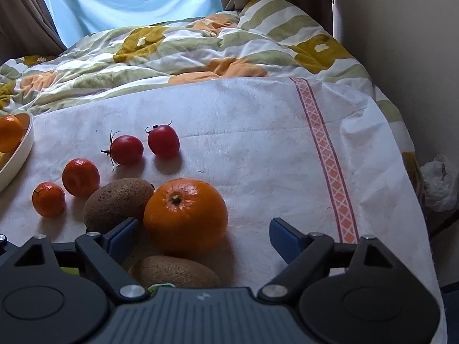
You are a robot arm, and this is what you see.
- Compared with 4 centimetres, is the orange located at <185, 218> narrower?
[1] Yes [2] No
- 2
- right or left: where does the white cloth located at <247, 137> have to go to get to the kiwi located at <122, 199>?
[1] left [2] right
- 1
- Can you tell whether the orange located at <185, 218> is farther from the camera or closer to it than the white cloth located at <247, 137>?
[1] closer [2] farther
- 1
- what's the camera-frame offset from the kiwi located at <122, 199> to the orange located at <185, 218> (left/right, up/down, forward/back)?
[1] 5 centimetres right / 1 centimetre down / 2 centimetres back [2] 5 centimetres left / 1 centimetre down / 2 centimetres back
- 1
